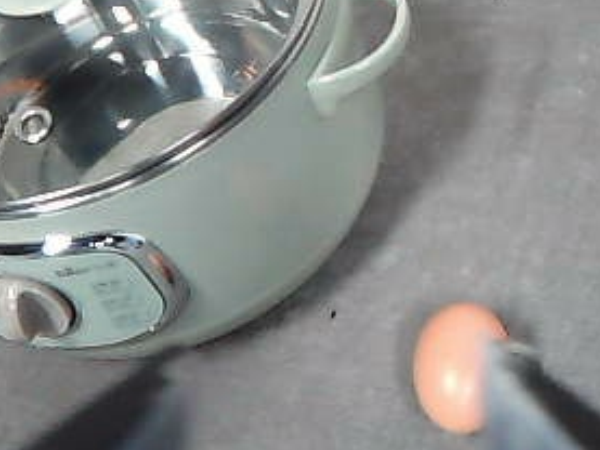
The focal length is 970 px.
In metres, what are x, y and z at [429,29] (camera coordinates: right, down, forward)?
(0.079, -0.119, 0.583)

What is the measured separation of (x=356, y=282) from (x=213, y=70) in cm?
15.1

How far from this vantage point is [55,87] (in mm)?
530

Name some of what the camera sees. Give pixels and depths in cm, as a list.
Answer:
- egg (449, 368): 41.0 cm
- pot (204, 234): 41.5 cm

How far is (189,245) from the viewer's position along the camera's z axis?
41.5 centimetres

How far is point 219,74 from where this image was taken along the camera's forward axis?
0.548 meters

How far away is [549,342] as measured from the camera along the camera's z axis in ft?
1.451

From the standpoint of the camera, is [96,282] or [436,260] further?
[436,260]

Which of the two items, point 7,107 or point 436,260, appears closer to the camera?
point 436,260

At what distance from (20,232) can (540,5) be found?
1.093 feet

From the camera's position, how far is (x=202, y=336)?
46.1cm

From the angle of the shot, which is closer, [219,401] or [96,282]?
[96,282]

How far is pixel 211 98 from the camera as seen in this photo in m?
0.554

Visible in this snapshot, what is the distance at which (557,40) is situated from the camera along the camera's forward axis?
0.549 metres

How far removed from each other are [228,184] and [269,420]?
0.396 ft

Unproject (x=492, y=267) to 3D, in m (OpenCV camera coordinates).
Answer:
(0.094, 0.021, 0.473)

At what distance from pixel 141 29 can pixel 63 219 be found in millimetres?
174

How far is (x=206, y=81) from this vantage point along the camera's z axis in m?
0.551
